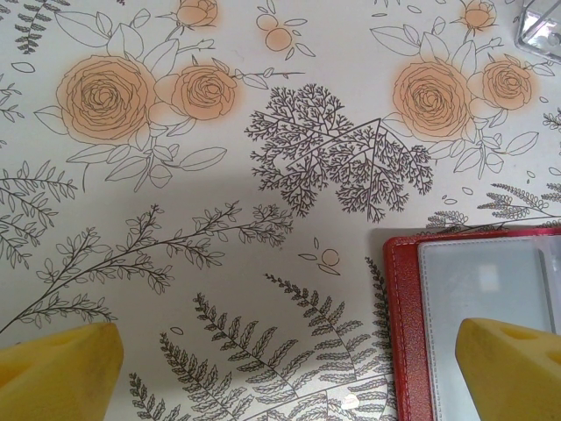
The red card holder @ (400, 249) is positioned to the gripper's right.
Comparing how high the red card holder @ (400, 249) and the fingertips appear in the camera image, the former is higher.
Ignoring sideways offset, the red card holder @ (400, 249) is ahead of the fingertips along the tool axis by 5.0 cm.
